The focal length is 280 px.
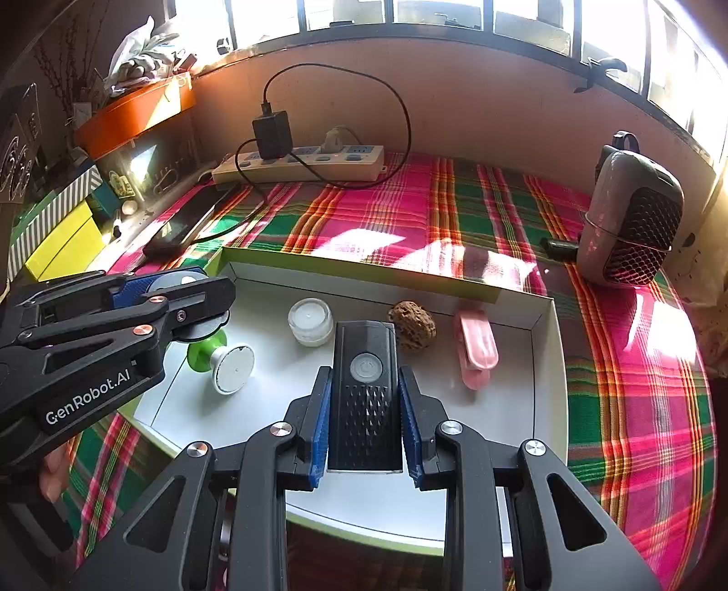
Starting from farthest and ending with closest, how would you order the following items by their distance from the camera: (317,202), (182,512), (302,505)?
(317,202)
(302,505)
(182,512)

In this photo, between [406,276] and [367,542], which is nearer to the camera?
[367,542]

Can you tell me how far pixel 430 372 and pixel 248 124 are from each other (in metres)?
0.510

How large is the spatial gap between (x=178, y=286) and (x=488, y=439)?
0.177 metres

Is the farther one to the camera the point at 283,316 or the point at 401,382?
the point at 283,316

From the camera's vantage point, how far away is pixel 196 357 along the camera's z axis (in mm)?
146

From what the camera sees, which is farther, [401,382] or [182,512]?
[401,382]

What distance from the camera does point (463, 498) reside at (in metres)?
0.051

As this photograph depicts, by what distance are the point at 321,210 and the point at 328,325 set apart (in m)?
0.162

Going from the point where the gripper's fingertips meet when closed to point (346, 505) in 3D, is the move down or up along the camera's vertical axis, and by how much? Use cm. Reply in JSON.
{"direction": "down", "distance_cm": 6.5}

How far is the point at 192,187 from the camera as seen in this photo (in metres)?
0.398

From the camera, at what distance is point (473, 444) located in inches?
2.69

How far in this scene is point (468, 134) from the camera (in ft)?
1.127

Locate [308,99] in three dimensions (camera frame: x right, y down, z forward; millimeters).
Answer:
(-87, -333, 359)

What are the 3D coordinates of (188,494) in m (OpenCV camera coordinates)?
(-0.043, 0.047, 0.047)

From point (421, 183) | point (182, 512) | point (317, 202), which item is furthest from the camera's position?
point (421, 183)

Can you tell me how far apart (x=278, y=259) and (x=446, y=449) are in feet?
0.532

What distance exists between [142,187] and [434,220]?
1.584ft

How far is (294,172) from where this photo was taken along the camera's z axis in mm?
331

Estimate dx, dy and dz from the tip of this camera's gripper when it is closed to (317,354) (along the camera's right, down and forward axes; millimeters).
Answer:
(-29, -5, 44)

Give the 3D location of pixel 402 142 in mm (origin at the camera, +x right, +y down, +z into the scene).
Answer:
(64, -256, 384)

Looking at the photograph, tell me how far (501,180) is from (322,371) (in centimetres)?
36.8

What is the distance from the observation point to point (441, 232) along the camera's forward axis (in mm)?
251

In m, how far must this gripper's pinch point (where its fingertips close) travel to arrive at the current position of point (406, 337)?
0.040

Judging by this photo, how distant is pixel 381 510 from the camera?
4.45 inches

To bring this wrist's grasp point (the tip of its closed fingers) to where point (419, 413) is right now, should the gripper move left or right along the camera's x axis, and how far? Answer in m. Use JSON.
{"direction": "right", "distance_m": 0.018}

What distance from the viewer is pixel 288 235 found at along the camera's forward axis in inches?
10.09
